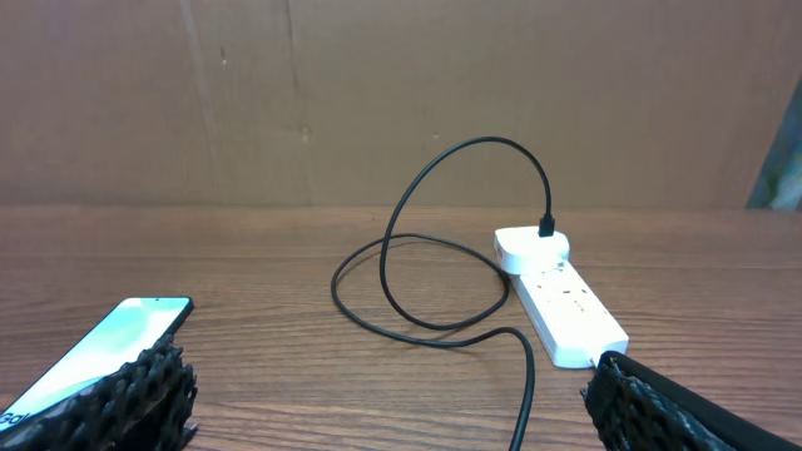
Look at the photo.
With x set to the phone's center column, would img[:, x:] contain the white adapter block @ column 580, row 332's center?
yes
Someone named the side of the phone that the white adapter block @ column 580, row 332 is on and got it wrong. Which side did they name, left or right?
left
